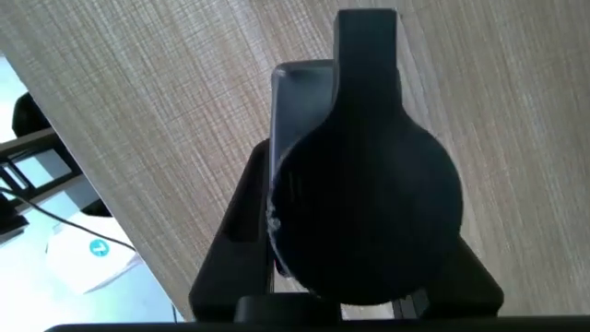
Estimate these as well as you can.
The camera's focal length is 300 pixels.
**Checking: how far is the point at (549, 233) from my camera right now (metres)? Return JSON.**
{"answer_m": 0.201}

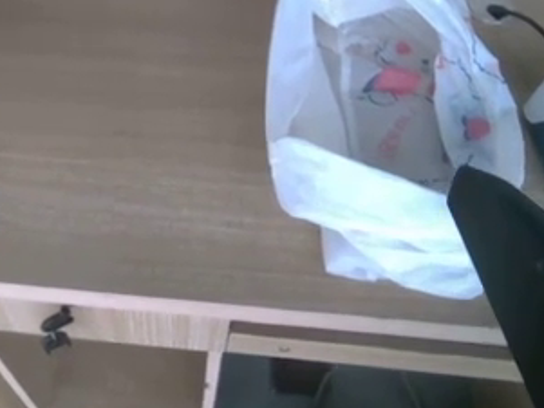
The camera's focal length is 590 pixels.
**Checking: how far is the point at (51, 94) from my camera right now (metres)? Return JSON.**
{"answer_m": 0.575}

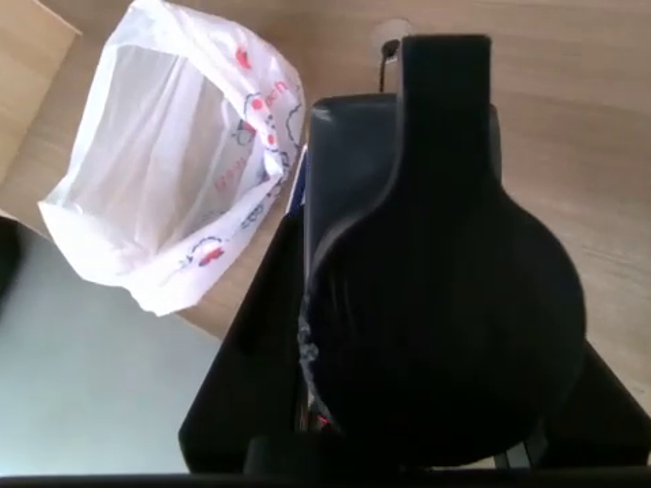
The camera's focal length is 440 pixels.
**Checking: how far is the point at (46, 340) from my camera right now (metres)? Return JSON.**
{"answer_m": 1.662}

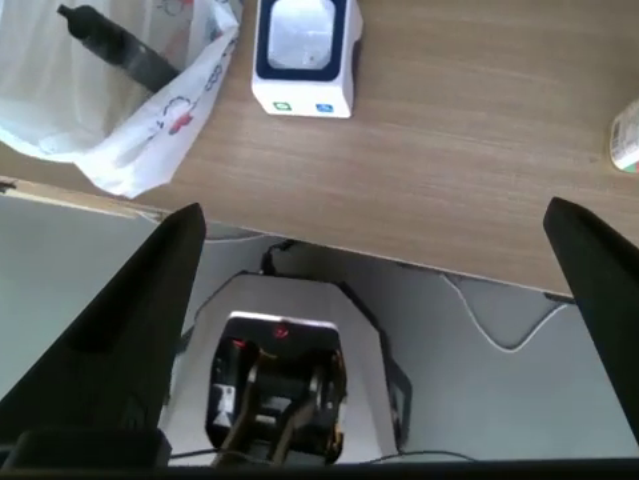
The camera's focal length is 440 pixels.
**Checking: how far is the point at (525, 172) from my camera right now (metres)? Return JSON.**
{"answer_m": 0.418}

